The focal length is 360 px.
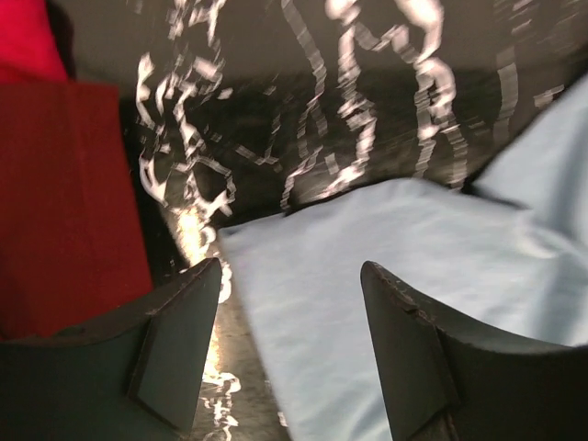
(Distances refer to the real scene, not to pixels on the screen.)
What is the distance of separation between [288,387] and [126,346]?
0.206 m

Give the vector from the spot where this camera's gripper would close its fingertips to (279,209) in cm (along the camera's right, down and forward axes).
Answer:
(-0.8, -2.8, 7.2)

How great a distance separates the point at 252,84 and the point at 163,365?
163 mm

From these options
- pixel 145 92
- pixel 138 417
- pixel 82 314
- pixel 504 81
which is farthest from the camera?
pixel 504 81

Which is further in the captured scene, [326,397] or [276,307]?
[326,397]

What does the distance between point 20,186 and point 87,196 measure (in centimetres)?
2.6

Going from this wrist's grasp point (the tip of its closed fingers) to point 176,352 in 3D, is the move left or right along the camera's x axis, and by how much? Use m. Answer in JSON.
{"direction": "left", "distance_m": 0.030}

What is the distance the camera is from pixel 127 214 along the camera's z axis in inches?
7.21

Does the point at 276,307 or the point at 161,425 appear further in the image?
the point at 276,307

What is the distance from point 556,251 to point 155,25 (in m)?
0.297

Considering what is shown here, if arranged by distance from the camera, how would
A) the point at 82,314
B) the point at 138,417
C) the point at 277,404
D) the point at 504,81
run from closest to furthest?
1. the point at 138,417
2. the point at 82,314
3. the point at 504,81
4. the point at 277,404

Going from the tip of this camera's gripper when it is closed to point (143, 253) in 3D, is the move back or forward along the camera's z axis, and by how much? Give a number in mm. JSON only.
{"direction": "forward", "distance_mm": 36}

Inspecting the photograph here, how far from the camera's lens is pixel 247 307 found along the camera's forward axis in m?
0.233

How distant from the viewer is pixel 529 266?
253 millimetres

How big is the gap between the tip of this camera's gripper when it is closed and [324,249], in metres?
0.084

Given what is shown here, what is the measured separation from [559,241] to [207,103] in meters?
0.256

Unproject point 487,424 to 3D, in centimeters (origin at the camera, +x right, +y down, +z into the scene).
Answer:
(3.3, 3.4, 6.0)

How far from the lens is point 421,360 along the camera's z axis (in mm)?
84

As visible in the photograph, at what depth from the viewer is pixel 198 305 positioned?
118 millimetres

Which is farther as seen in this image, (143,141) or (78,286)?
(143,141)

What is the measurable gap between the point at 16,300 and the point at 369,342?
0.205 m

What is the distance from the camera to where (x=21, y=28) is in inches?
6.48

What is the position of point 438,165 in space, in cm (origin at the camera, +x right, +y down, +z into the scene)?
(9.2, -3.7, 22.8)

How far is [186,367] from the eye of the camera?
0.343ft

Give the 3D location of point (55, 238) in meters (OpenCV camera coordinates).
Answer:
(-0.112, 0.007, 0.166)

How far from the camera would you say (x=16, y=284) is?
156 millimetres

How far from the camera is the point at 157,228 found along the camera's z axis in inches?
8.44
